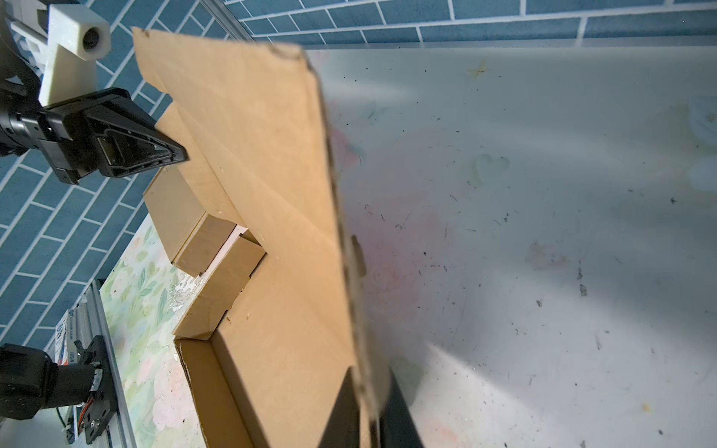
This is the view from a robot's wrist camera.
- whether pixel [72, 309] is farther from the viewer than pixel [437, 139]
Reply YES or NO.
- YES.
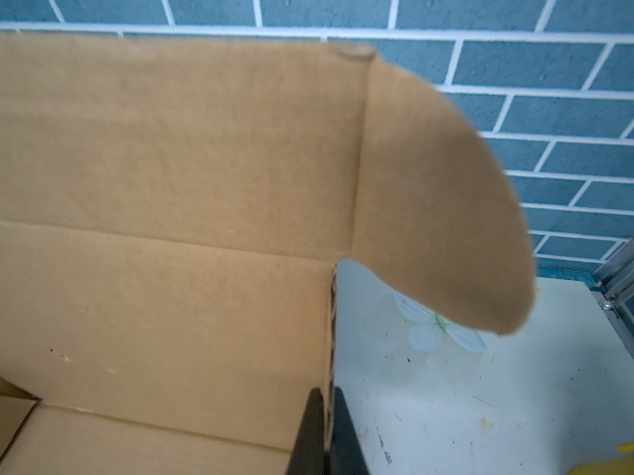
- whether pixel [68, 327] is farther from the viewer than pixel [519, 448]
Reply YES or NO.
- NO.
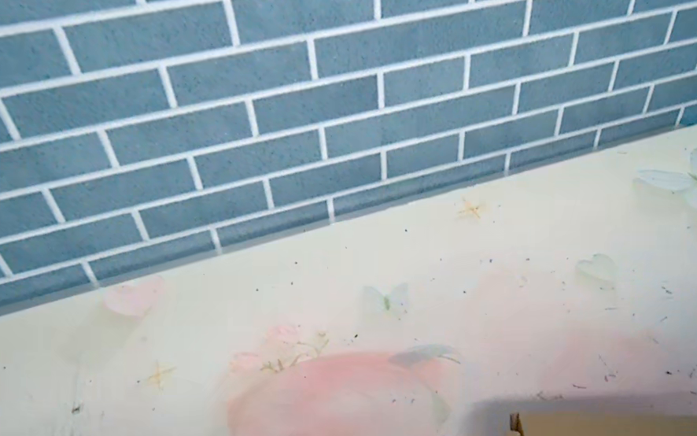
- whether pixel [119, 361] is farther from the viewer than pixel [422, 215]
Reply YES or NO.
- NO.
